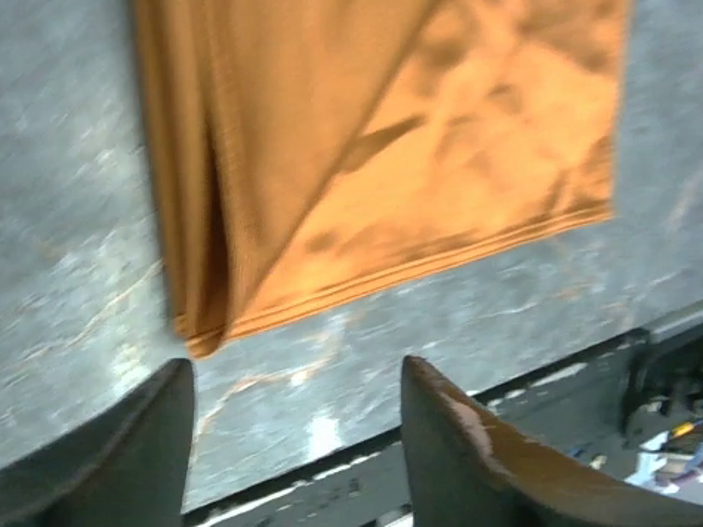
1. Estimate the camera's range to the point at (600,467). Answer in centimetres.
42.8 cm
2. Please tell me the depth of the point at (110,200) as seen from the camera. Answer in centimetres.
19.3 cm
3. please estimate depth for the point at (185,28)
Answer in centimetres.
18.4 cm
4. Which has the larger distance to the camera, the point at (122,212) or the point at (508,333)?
The point at (508,333)
